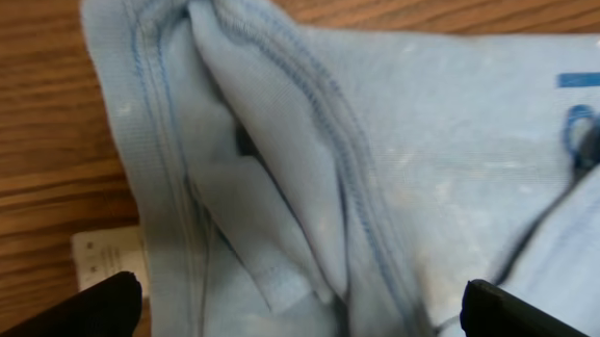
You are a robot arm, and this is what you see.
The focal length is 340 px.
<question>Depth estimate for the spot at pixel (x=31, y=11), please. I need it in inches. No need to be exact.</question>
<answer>4 inches.</answer>
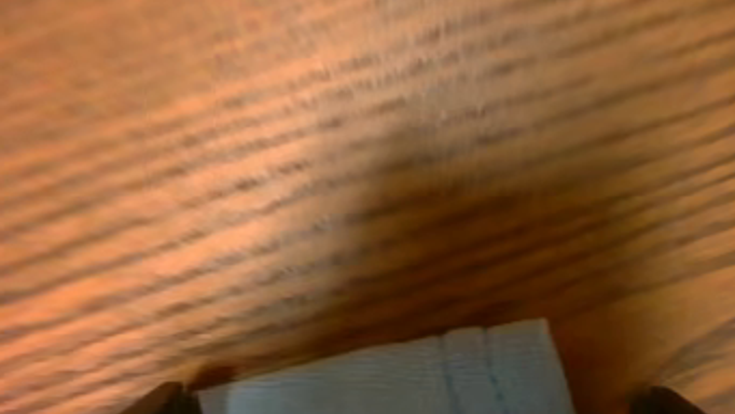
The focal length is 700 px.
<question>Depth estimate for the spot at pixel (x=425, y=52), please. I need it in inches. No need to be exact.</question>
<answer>4 inches.</answer>
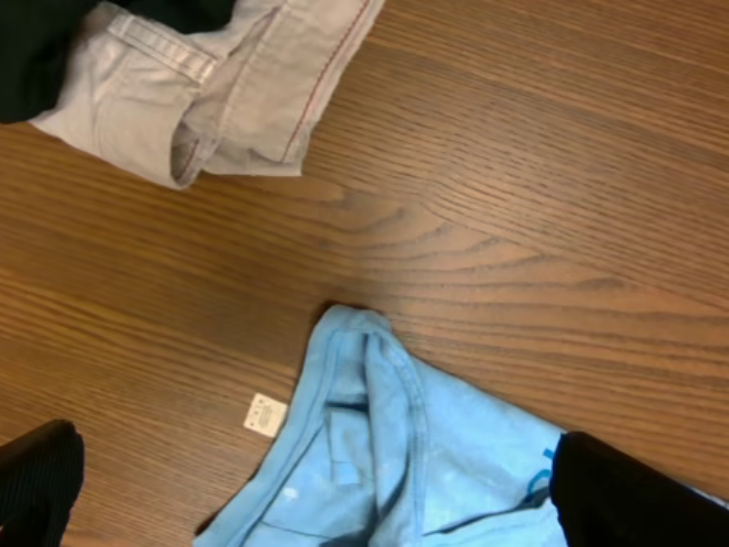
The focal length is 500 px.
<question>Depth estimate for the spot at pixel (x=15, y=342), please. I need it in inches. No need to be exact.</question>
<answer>12 inches.</answer>
